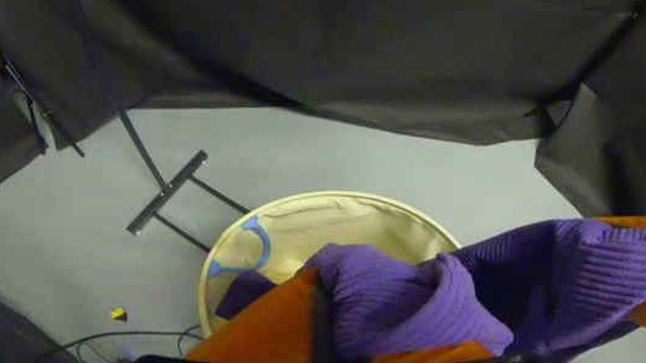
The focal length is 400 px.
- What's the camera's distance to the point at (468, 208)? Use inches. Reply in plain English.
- The estimated depth of the point at (468, 208) from the camera is 34.1 in.
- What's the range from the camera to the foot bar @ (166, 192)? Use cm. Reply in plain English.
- Relative to the camera, the foot bar @ (166, 192) sits at a depth of 85.7 cm.
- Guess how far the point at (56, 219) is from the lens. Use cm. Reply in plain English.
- The point at (56, 219) lies at roughly 86.1 cm from the camera.
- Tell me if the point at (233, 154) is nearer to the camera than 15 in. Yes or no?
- No.
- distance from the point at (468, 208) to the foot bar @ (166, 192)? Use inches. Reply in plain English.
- As the crow flies, the point at (468, 208) to the foot bar @ (166, 192) is 27.2 in.
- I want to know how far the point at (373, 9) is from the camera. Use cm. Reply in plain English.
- The z-distance from the camera to the point at (373, 9) is 62.4 cm.
